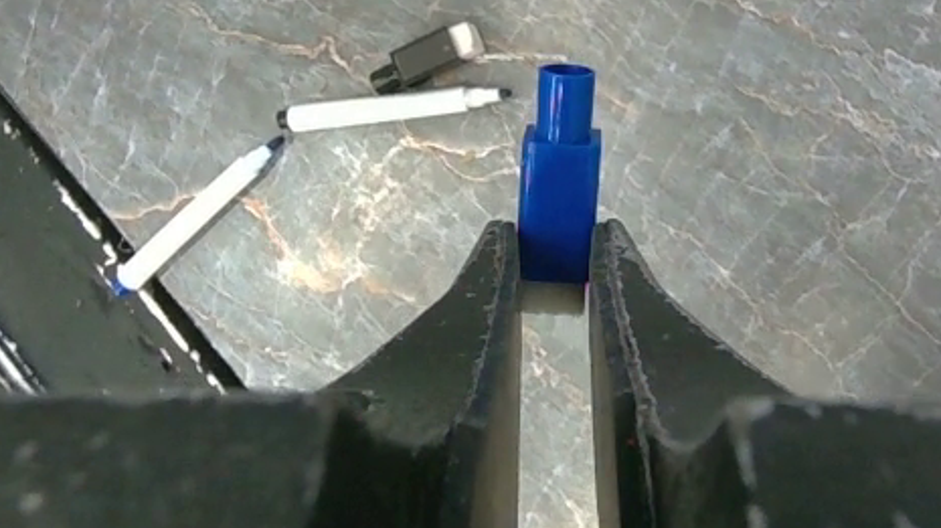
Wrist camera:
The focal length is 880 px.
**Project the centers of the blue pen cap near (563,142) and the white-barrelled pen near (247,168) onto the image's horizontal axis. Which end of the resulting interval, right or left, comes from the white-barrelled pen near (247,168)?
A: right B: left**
B

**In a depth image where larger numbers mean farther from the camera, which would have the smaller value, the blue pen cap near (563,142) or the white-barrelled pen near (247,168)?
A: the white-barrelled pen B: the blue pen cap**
B

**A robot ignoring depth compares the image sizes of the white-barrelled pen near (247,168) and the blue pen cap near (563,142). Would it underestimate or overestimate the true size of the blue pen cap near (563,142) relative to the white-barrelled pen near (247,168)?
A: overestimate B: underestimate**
A

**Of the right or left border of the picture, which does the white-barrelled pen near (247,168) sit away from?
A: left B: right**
B

